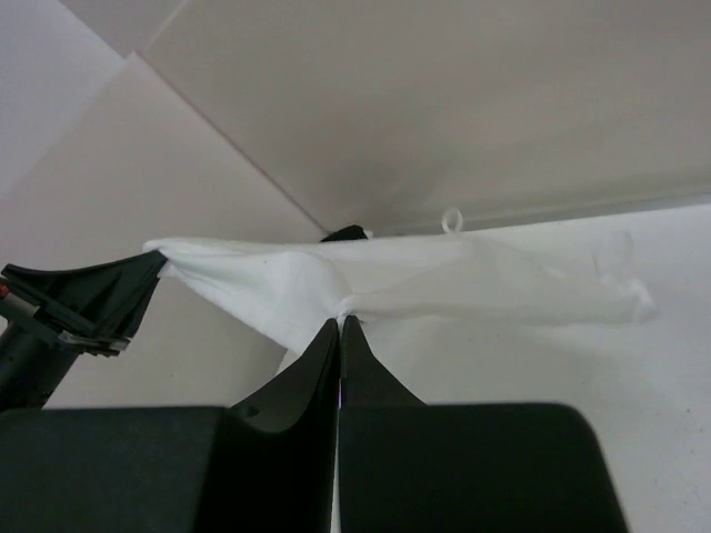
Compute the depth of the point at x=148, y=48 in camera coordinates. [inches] Roughly 29 in
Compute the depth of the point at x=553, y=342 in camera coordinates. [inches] Roughly 22 in
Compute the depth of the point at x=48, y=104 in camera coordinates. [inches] Roughly 27 in
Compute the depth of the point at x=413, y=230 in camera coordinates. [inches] Roughly 36 in
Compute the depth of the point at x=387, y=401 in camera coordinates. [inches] Roughly 3 in
